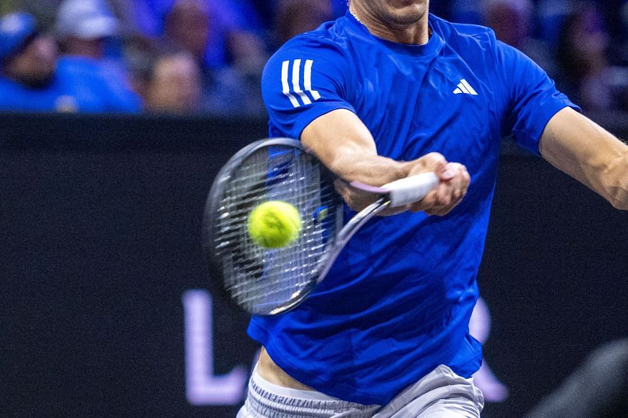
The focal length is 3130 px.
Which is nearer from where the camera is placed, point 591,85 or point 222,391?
point 222,391

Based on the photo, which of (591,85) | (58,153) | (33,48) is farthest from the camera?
(591,85)

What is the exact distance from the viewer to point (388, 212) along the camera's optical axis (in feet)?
20.4

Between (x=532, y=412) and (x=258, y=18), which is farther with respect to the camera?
(x=258, y=18)

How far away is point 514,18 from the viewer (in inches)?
597

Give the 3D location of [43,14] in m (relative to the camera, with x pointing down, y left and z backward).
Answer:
(-0.87, 1.21, -14.11)

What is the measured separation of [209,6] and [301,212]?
346 inches

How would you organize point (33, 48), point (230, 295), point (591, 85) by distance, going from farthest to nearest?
point (591, 85)
point (33, 48)
point (230, 295)

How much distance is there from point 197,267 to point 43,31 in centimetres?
291

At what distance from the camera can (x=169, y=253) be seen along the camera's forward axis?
10.7 m

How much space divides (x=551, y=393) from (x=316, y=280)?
4.67 meters

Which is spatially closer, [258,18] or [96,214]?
[96,214]

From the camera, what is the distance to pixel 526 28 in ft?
51.4

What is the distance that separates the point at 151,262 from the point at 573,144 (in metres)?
3.52

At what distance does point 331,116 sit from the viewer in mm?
6783

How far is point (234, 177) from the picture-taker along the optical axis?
643 cm

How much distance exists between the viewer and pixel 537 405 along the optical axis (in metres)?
11.2

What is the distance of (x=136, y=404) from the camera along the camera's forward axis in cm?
1059

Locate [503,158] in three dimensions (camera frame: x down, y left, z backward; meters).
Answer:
(-0.18, -0.68, -11.19)

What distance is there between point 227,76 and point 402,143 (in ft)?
21.9

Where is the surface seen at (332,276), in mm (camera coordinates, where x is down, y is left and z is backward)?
(155, -44, -7203)

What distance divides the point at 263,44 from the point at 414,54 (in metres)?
7.26

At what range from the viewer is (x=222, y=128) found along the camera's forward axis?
35.3 feet
